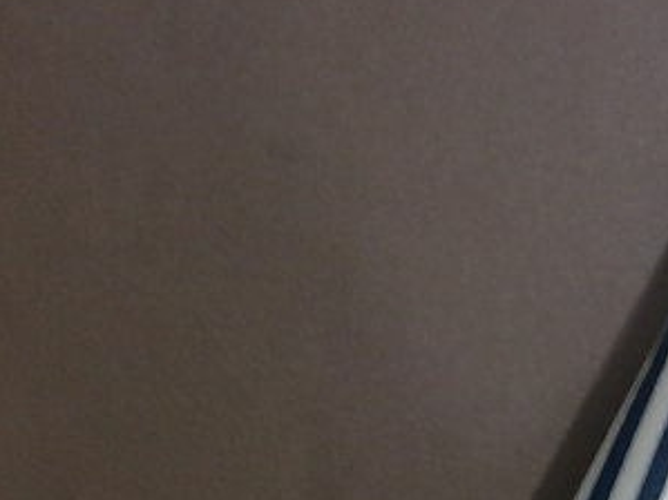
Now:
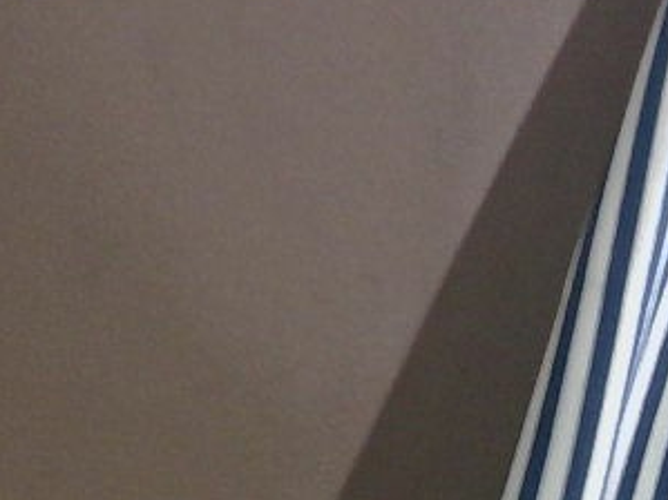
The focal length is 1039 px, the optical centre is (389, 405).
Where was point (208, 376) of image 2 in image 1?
[58, 240]
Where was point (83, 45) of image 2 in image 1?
out of view
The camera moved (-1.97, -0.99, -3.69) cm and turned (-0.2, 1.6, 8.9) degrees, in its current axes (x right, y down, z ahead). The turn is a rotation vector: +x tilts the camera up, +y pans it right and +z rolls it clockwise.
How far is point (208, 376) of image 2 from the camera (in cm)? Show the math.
Match in image 1: (58, 240)
Lens distortion: small
With the camera's turn undone = (58, 240) rotated by (0.2, -1.6, -8.9) degrees = (4, 291)
Parallax in x = 4 − 208 = -204 px
Pixels from centre = 4 − 389 = -385 px
Depth = (focal length × move right − pixels from centre × move ahead) / parallax = (1039 × (-1.97) − (-385) × (-3.69)) / (-204) = (-2046.83 − 1420.65) / (-204) = -3467.48 / (-204) = 17.0 cm
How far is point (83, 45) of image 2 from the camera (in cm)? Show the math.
Match in image 1: out of view, so can't triangulate
Depth by eye ≈ 16.2 cm
